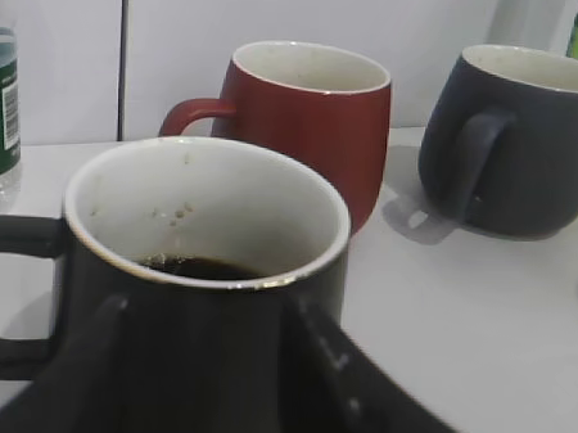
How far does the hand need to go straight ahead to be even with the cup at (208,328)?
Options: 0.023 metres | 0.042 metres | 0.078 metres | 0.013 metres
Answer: 0.023 metres
